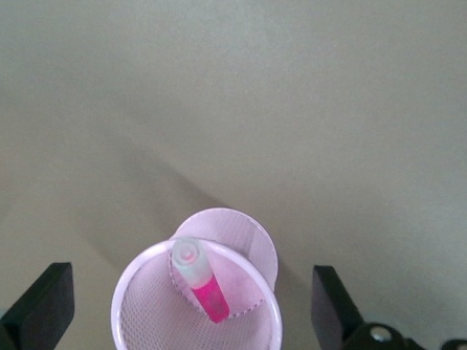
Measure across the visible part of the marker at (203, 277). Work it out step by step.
Real span: about 1.4 cm
Opposite edges: (188, 285), (213, 273)
Apparent span = sqrt((213 - 188)^2 + (285 - 273)^2) = 28 px
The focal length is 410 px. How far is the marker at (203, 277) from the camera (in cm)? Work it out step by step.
Depth = focal length * real span / apparent span = 410 * 1.4 / 28 = 20.5 cm
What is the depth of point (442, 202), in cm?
27.7
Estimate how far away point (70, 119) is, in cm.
32.0
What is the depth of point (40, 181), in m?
0.326
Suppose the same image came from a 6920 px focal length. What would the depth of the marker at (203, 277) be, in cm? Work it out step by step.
Depth = focal length * real span / apparent span = 6920 * 1.4 / 28 = 346.0 cm
